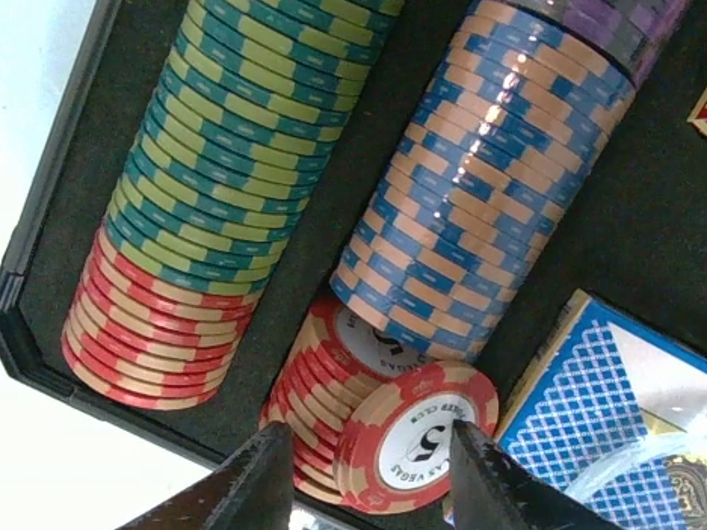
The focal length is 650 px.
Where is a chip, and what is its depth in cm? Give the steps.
Location: (398, 437)
Endpoints: (361, 504), (464, 366)
Size in the image = √((464 − 361)² + (504 − 366)²) = 172 px
Real size ≈ 3.9 cm
Depth = focal length × real size ÷ size in the image = 650 × 3.9 ÷ 172 = 14.7 cm
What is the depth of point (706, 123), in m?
0.134
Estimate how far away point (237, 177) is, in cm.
12.9
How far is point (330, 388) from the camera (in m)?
0.147
